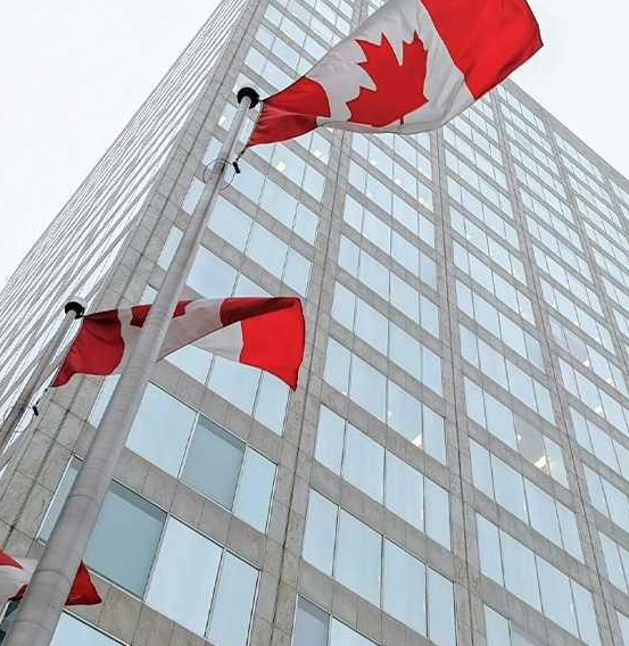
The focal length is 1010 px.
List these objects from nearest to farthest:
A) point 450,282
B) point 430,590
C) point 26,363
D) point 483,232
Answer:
point 430,590, point 26,363, point 450,282, point 483,232

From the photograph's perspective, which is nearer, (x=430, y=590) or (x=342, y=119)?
(x=342, y=119)

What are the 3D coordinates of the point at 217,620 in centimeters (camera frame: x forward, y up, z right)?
(2148, -622, -201)

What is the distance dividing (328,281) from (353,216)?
5.85 m

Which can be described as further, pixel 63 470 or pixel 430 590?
pixel 430 590

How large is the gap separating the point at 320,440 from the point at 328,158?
16.8 metres

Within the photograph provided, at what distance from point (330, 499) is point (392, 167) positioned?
931 inches

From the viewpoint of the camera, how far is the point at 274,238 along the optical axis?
33.9 m

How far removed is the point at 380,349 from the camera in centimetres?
3415

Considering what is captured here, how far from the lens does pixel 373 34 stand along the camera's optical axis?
1350cm

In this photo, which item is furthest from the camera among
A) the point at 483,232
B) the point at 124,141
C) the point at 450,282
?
the point at 124,141

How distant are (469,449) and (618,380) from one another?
18814 mm

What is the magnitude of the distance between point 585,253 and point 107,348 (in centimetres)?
5198

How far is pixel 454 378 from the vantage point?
36990 mm

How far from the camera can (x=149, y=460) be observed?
23506mm

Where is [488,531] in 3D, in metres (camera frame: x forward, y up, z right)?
(31.22, -6.43, 5.38)

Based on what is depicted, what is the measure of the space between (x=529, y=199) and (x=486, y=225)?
10.6 meters

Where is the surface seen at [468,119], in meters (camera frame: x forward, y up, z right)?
(64.65, 13.10, 9.90)

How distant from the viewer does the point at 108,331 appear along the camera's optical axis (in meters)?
13.1

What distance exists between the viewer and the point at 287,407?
28.1 metres

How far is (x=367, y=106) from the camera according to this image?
1327cm

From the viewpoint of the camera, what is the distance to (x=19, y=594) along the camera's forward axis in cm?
1396

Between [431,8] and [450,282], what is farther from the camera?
[450,282]
